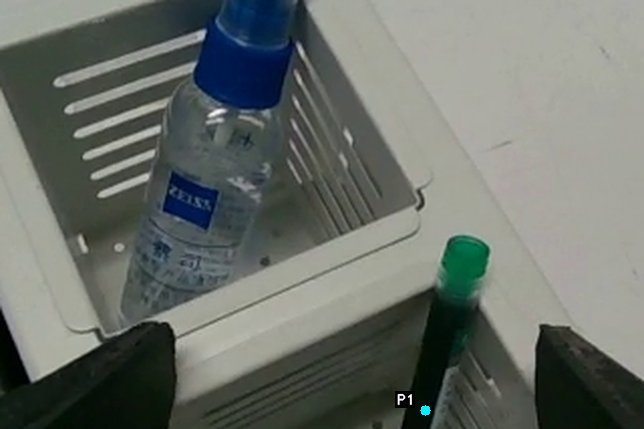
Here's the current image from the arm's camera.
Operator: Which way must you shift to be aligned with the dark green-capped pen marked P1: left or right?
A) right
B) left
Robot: A
